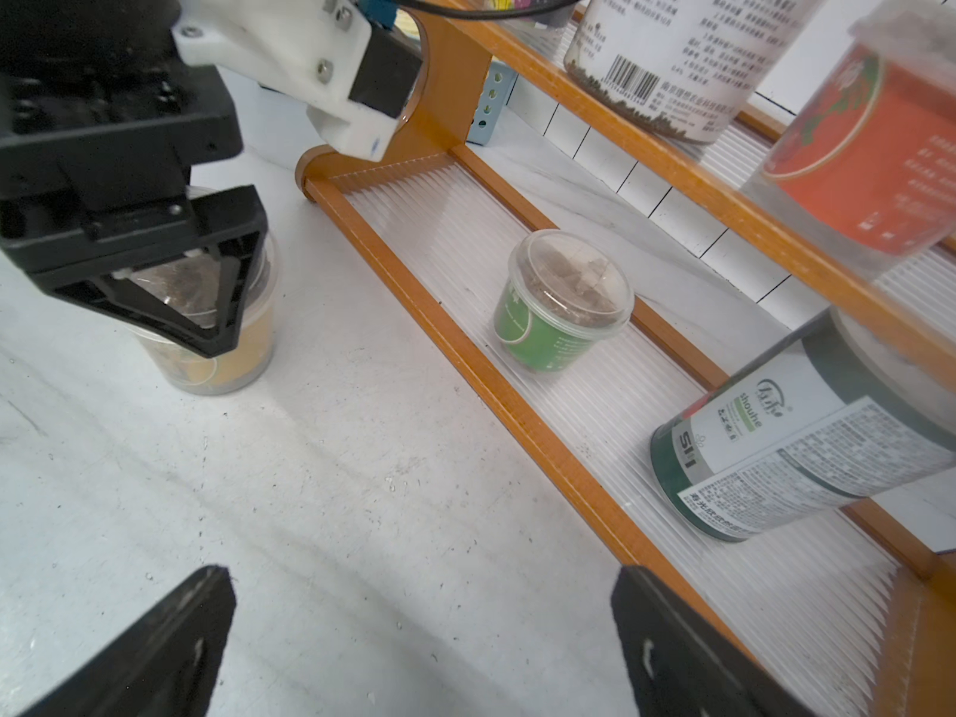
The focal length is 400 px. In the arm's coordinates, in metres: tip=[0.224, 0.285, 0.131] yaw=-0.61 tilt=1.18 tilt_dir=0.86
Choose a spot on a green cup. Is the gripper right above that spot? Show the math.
Green cup: at (568, 297)
Spot straight below the gripper: (365, 650)
Error right in the picture ≈ 0.092 m
Error up in the picture ≈ 0.153 m
Picture right, in the arm's axes = (cos(yaw), sin(yaw)) = (cos(-0.61), sin(-0.61)) = (0.820, -0.573)
Picture up, in the arm's axes = (-sin(yaw), cos(yaw)) = (0.573, 0.820)
Move = error right * picture right + error up * picture up = 0.092 * (0.820, -0.573) + 0.153 * (0.573, 0.820) = (0.163, 0.073) m
New position = tip + move = (0.224, 0.285) + (0.163, 0.073) = (0.387, 0.358) m
Length of the move = sqrt(0.163^2 + 0.073^2) = 0.179 m
Lined up (within 0.02 m)? 0.179 >= 0.02, so no
